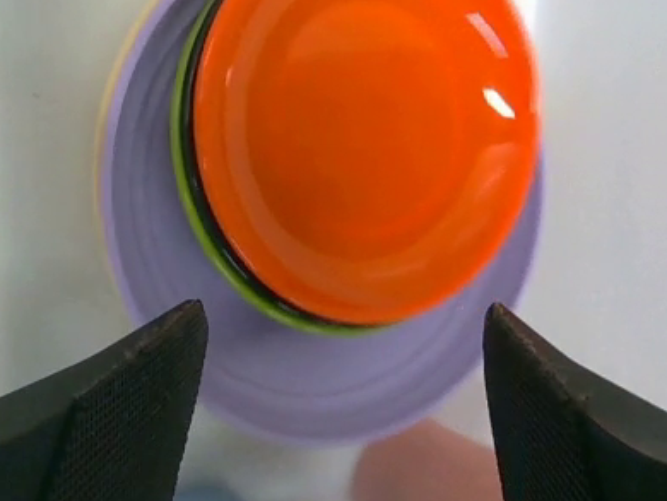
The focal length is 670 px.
is point (633, 64) nearer to camera compared to point (260, 248) no
Locate a lavender plate and estimate the distance from the camera (cm). Write "NOT_FOUND" for anything that's not in the picture. (291, 392), 27.6 centimetres
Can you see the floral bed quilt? no
Report the depth value at point (279, 387). Give it in cm. Reply in plain English. About 27.3 centimetres from the camera.
